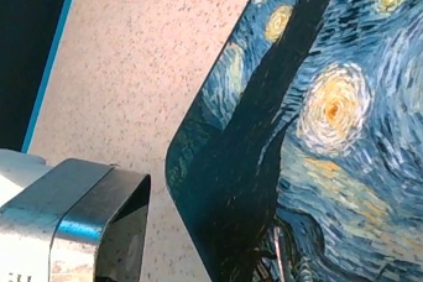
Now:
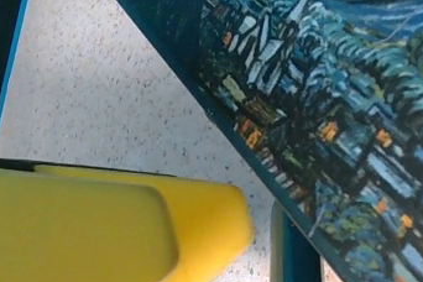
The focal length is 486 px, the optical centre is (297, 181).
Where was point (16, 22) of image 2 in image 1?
[37, 94]
